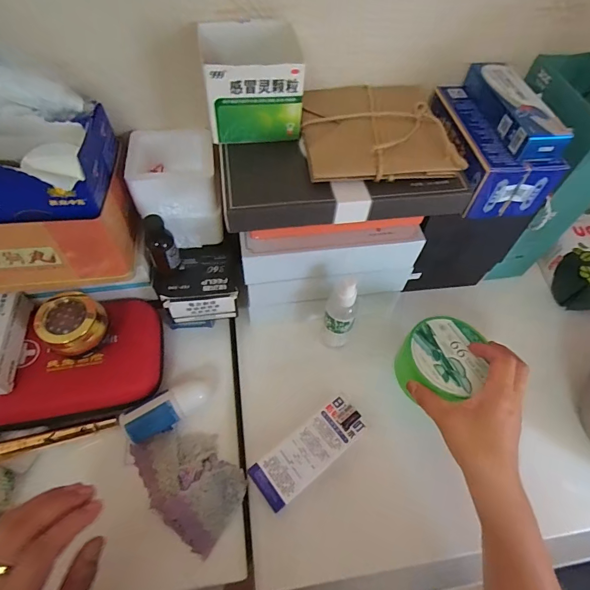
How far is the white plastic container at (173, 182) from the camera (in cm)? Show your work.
Opposite edges: (179, 129), (179, 248)
Physical size ≈ 13.9 cm
Size in the image = 248 - 129 = 119 px
Focal length ≈ 370 px
Depth = focal length × physical size / size in the image = 370 × 13.9 / 119 = 43.2 cm
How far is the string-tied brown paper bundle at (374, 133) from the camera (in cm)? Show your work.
Opposite edges: (300, 145), (452, 142)
Physical size ≈ 15.5 cm
Size in the image = √((452 - 300)² + (145 - 142)²) = 152 px
Depth = focal length × physical size / size in the image = 370 × 15.5 / 152 = 37.7 cm
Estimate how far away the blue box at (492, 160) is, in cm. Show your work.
Opposite edges: (431, 104), (554, 191)
Physical size ≈ 16.6 cm
Size in the image = √((554 - 431)² + (191 - 104)²) = 151 px
Depth = focal length × physical size / size in the image = 370 × 16.6 / 151 = 40.7 cm
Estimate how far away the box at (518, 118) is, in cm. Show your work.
Opposite edges: (469, 65), (559, 158)
Physical size ≈ 13.3 cm
Size in the image = √((559 - 469)² + (158 - 65)²) = 129 px
Depth = focal length × physical size / size in the image = 370 × 13.3 / 129 = 38.1 cm
